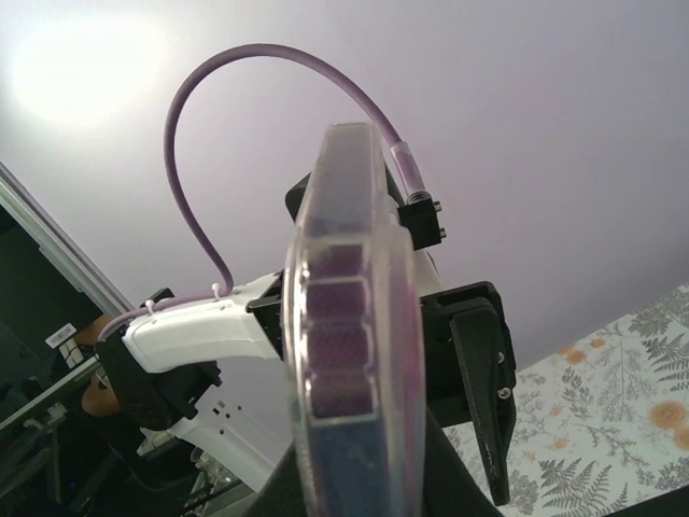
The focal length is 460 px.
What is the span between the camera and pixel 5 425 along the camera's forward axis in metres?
0.961

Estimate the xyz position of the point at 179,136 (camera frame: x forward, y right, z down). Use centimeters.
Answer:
(72.3, -25.3, -18.8)

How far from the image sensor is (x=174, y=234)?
783 millimetres

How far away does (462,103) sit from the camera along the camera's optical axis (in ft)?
2.210

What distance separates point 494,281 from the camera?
0.765m

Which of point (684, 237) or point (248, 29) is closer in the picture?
point (248, 29)

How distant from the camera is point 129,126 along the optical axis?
725mm

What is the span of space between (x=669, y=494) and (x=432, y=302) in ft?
1.367

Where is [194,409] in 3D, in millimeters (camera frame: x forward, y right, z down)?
(492, -158, 159)

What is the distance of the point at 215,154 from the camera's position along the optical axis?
0.729 metres

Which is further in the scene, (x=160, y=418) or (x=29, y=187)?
(x=29, y=187)

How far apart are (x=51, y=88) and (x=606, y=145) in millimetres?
842

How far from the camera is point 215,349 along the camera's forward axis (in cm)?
41.2

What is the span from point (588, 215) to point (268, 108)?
0.524m

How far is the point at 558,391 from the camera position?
663 millimetres

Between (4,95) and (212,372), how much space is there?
0.564 meters

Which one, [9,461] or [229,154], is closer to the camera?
[229,154]

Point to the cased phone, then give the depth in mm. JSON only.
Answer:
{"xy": [354, 357], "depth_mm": 51}
